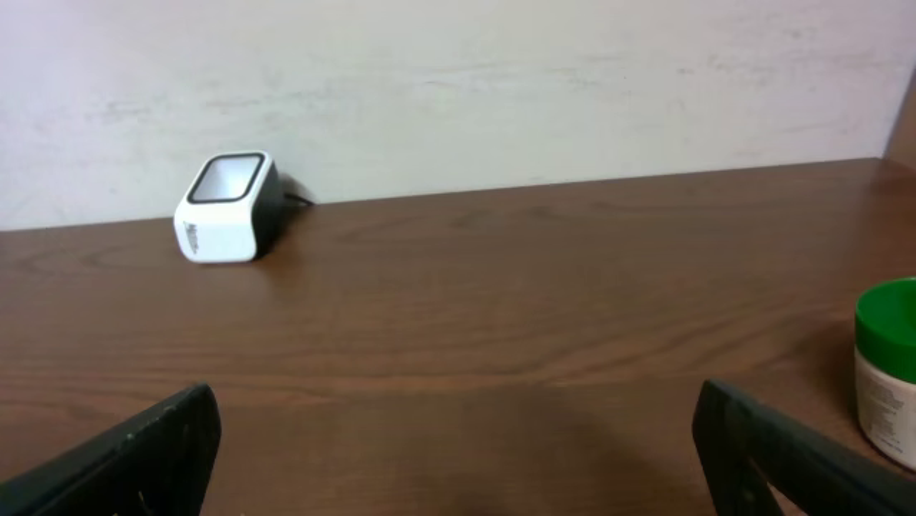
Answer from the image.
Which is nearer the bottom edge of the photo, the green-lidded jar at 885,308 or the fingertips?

the fingertips

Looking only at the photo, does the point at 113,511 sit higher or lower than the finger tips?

lower

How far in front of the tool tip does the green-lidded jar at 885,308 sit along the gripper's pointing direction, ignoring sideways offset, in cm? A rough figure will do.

14 cm

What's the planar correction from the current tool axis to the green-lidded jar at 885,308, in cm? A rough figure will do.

23 cm to the right, 5 cm down

